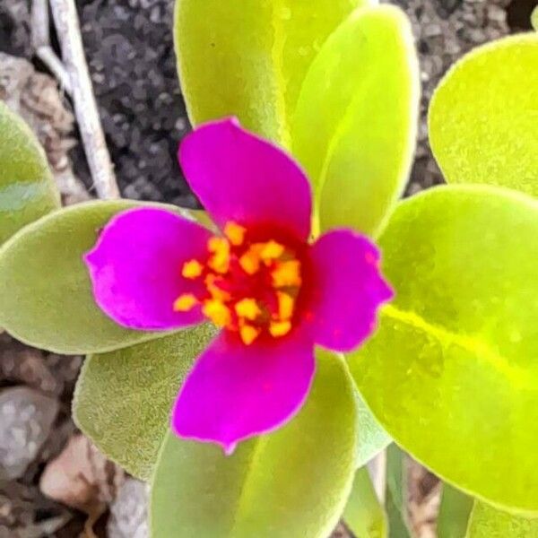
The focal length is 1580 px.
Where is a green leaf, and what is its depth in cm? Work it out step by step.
Pixel: (360, 118)
Opposite edges: (347, 224), (374, 7)
Size in pixels = √((374 - 347)² + (224 - 7)²) = 219 px
Physical size ≈ 1.1 cm
Depth = focal length × physical size / size in pixels = 1580 × 1.1 / 219 = 7.9 cm
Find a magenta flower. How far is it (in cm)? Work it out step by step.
Pixel: (240, 283)
Opposite edges: (197, 130), (281, 423)
Size in pixels = √((281 - 197)² + (423 - 130)²) = 305 px
Physical size ≈ 1.6 cm
Depth = focal length × physical size / size in pixels = 1580 × 1.6 / 305 = 8.3 cm
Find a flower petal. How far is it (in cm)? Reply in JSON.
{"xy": [244, 388], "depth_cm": 8.1}
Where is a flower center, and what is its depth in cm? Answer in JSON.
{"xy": [246, 284], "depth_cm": 8.0}
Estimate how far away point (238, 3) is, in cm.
8.9
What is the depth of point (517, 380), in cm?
7.9
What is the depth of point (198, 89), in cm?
9.2
